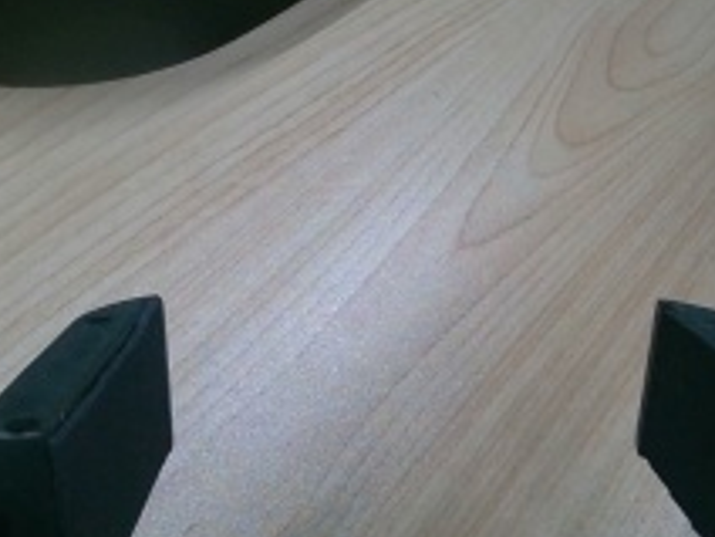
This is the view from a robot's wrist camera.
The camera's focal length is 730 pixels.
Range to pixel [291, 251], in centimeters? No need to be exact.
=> 17 cm
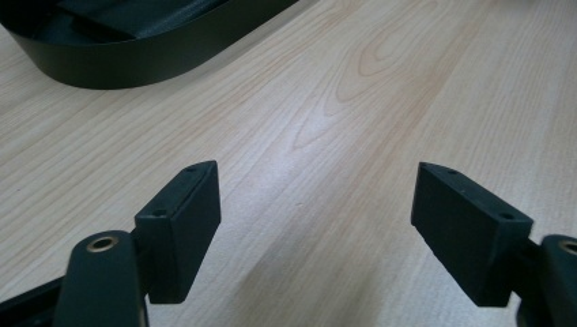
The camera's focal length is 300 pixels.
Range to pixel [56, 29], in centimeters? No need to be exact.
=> 22 cm
